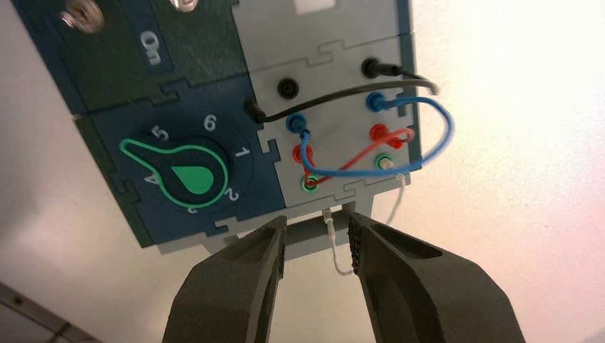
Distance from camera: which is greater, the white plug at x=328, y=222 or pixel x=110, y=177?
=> The white plug at x=328, y=222 is further away.
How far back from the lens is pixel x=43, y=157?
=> Pixel x=43, y=157 sits about 26.5 cm away.
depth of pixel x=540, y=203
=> About 38.1 cm from the camera.
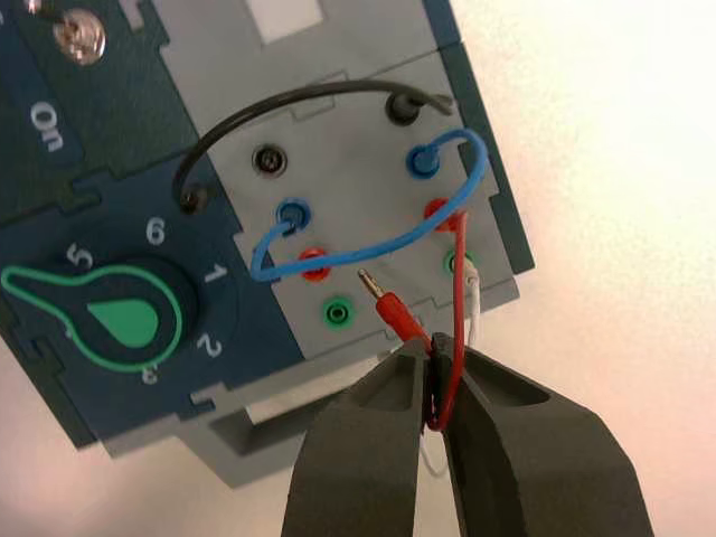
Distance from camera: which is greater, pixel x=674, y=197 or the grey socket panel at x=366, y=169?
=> Pixel x=674, y=197 is further away.
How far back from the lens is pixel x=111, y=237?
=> Pixel x=111, y=237 sits about 19.8 cm away.
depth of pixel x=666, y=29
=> About 25.7 cm from the camera.
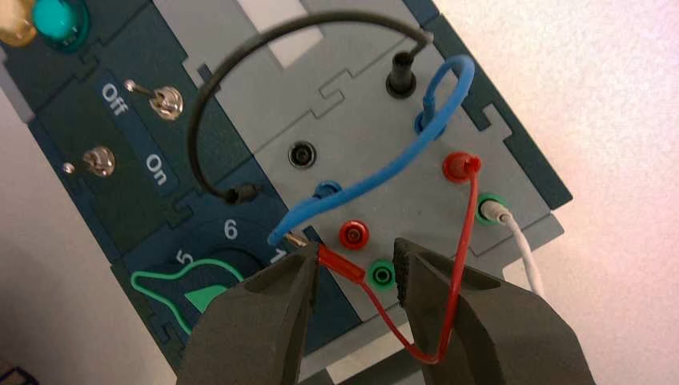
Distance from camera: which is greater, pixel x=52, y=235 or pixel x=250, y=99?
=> Pixel x=52, y=235 is further away.
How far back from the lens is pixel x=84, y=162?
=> Pixel x=84, y=162 sits about 18.2 cm away.
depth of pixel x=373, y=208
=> About 15.9 cm from the camera.
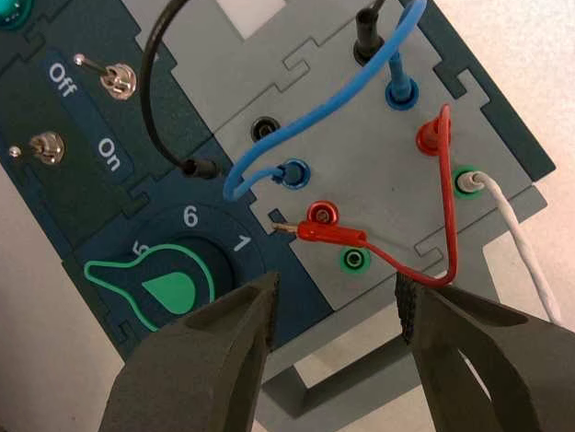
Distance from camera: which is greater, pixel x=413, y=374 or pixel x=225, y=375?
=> Pixel x=413, y=374 is further away.
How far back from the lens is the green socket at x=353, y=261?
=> The green socket at x=353, y=261 sits about 16.9 cm away.
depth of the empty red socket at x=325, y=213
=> About 17.0 cm from the camera.
